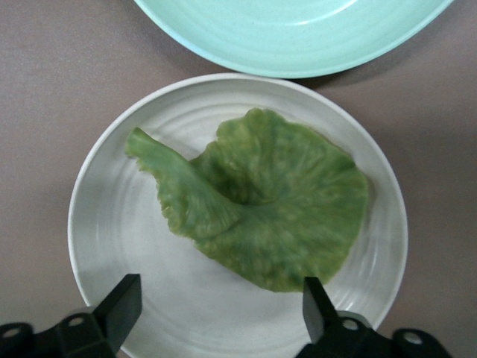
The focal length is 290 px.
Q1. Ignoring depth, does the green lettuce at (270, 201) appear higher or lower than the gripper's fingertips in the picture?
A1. higher

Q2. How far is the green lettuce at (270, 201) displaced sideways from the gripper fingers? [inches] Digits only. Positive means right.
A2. 1.1

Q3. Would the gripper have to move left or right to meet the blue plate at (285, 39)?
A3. right

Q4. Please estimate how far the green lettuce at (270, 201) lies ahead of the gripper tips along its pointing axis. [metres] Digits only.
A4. 0.013

